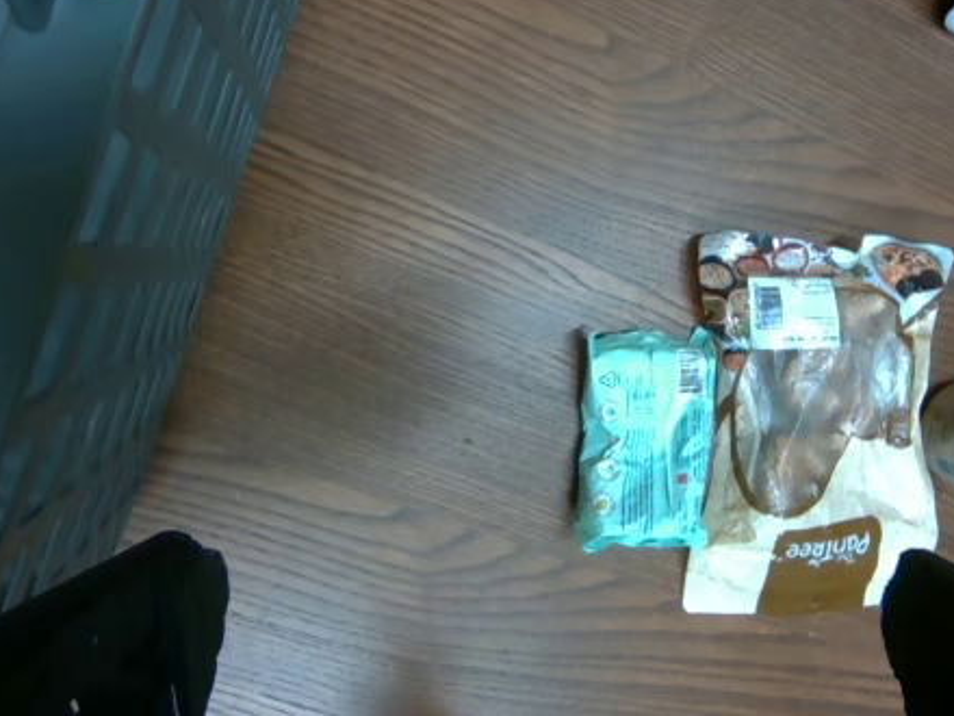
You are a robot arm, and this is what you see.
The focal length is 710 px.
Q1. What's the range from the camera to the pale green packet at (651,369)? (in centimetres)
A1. 38.1 cm

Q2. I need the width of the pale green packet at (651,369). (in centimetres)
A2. 6.9 cm

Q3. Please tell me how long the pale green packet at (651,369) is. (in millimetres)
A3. 114 mm

